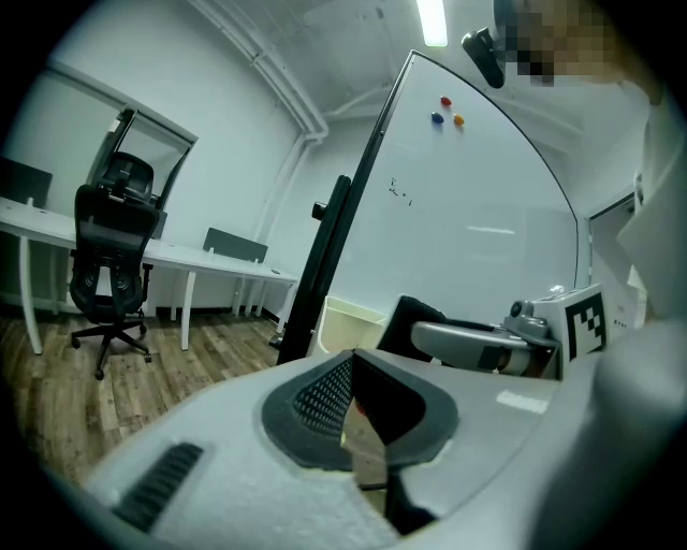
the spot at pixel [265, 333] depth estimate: 1.87 m
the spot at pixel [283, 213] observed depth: 2.15 m
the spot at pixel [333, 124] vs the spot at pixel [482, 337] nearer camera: the spot at pixel [482, 337]
